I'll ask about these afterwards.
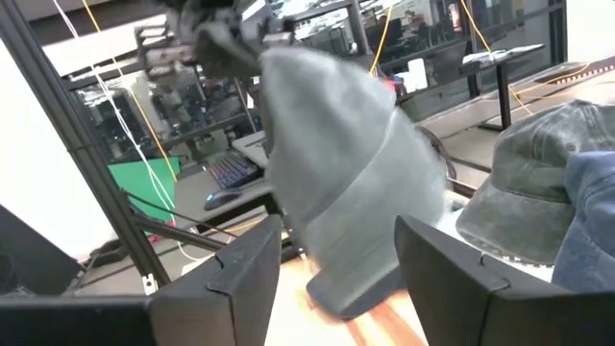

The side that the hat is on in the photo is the right.
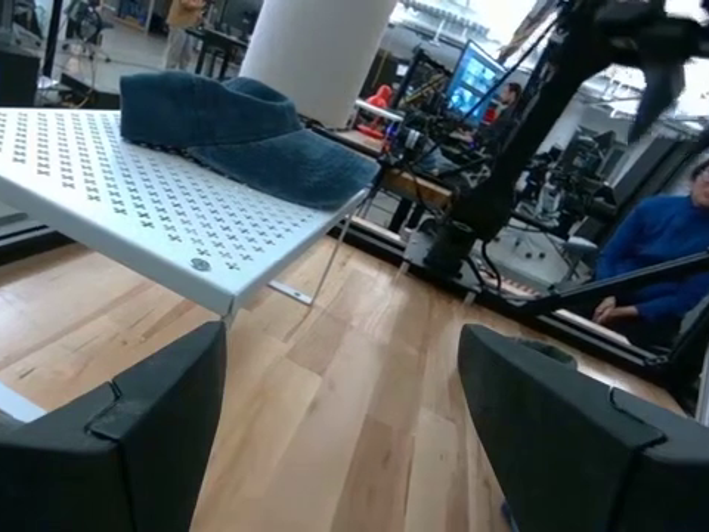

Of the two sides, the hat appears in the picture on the left.
